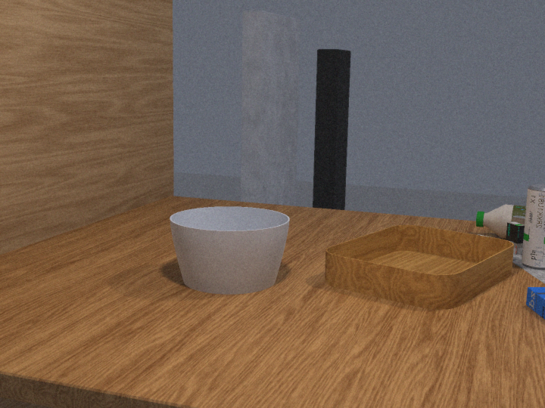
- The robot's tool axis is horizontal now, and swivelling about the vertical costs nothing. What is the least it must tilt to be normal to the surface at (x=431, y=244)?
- 0°
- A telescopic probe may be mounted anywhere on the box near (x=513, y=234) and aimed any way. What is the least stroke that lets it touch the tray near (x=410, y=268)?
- 102 mm
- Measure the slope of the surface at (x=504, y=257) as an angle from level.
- 90°
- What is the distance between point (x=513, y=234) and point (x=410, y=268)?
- 237 mm
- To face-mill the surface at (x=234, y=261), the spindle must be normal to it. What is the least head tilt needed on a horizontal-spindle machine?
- 12°
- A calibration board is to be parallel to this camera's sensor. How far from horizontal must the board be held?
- 79°
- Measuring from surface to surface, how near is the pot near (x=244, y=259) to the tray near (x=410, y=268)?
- 61 mm
